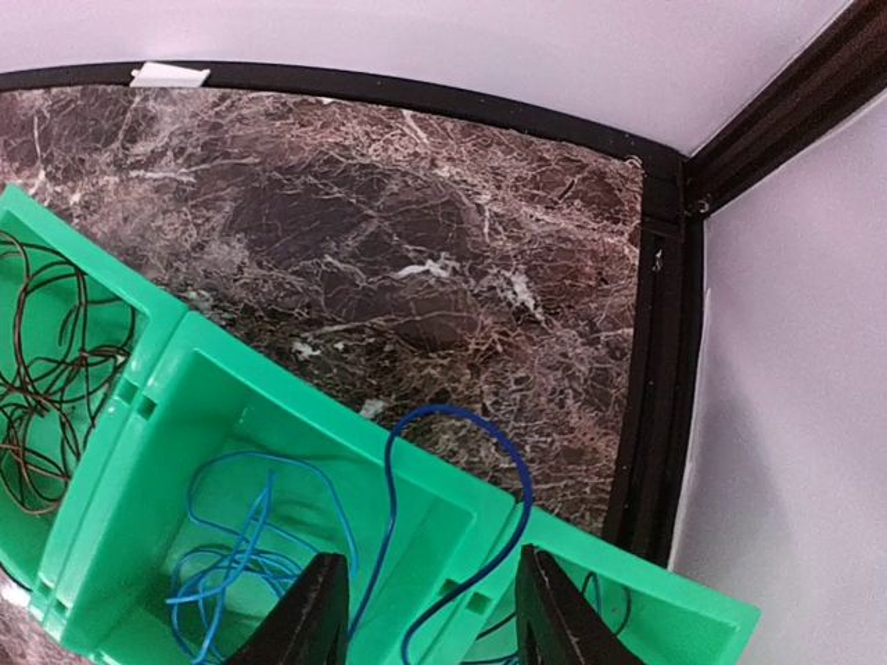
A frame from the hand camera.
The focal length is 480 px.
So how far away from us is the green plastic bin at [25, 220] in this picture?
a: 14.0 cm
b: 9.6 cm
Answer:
a
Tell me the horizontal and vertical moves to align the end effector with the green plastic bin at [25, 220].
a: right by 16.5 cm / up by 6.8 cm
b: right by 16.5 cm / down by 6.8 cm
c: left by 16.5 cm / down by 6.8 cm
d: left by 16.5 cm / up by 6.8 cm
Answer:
d
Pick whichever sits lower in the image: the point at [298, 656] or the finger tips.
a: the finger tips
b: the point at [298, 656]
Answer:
b
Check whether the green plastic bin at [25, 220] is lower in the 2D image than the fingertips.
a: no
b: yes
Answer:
a
